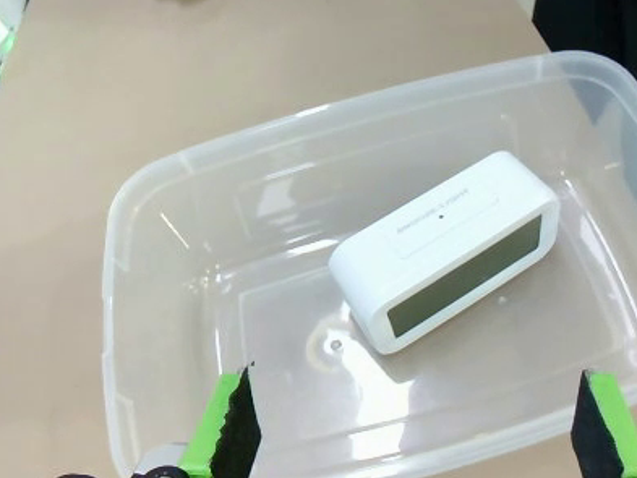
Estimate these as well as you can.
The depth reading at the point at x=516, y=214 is 0.316 m.
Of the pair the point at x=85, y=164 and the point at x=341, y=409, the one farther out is the point at x=85, y=164.
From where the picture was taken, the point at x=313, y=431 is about 0.350 m away.
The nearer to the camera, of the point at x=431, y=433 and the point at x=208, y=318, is the point at x=431, y=433.
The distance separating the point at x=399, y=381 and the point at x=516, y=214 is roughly 0.125 m.
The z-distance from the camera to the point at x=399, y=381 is 0.354 m.
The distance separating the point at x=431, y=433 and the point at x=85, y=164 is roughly 0.389 m.
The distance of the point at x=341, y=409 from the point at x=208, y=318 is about 0.115 m.
